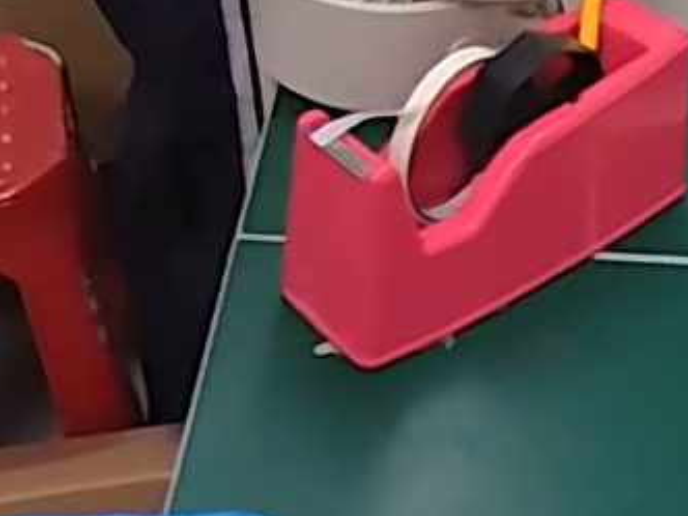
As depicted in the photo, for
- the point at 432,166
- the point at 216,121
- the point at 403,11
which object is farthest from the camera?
the point at 216,121

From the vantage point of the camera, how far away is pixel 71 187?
3.542 feet

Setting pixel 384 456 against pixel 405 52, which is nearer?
pixel 384 456

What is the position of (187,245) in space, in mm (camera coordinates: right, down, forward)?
(-151, -13, 1239)

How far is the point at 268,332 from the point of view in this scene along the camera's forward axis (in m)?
0.573

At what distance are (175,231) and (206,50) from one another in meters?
0.338

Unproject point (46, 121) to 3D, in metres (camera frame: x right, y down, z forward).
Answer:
(-0.259, -0.121, 1.117)

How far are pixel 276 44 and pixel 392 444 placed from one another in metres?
0.249

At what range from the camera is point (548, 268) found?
0.565 m

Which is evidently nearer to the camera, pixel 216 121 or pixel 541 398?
pixel 541 398

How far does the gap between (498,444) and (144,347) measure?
0.922m

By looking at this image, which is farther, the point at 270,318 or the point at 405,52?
the point at 405,52

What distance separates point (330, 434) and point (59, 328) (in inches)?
24.87

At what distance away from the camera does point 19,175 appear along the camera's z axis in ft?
3.499

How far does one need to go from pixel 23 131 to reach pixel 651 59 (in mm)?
690

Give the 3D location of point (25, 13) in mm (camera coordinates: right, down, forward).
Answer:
(-324, -251, 1300)

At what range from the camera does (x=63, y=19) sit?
1293 mm

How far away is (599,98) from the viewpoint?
54.3 centimetres

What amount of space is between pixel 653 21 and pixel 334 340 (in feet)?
0.700

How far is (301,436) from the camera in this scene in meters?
0.545

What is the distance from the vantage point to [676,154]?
0.616m

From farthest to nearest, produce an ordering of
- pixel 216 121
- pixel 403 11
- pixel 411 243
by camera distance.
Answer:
pixel 216 121
pixel 403 11
pixel 411 243

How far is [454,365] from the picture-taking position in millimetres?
538
